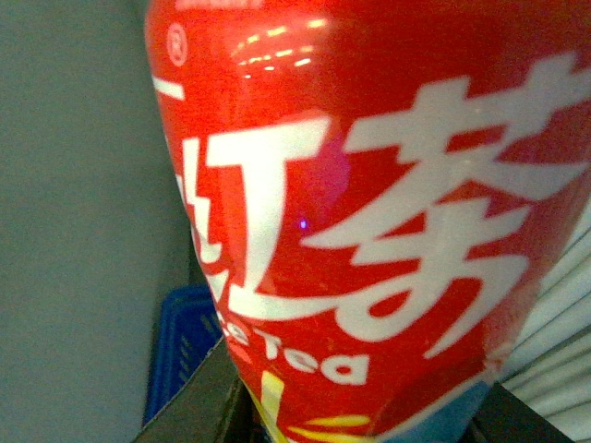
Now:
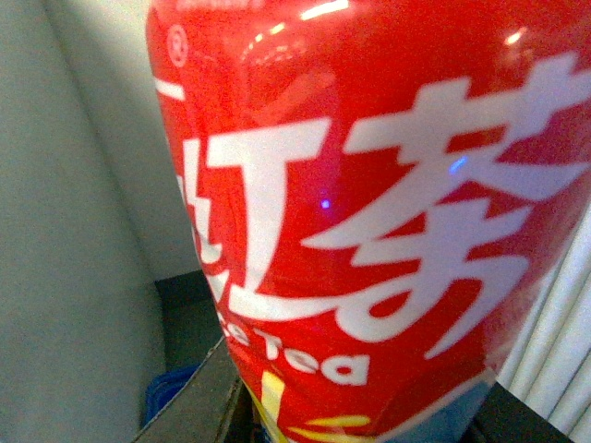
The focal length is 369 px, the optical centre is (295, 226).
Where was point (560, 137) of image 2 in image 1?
moved
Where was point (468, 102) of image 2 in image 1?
moved
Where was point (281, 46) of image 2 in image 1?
moved
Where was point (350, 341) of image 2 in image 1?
moved
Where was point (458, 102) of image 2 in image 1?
moved
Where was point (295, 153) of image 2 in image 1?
moved
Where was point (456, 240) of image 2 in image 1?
moved
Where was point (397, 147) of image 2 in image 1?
moved
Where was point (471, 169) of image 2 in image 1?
moved
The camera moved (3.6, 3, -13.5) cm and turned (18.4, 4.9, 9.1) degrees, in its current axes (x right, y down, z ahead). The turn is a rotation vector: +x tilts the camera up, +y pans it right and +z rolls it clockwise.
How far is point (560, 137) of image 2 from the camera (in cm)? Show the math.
Same point in image 1: it moved, so can't triangulate
Estimated depth ≈ 4.9 cm
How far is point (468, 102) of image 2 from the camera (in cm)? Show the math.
Same point in image 1: it moved, so can't triangulate
Estimated depth ≈ 4.7 cm
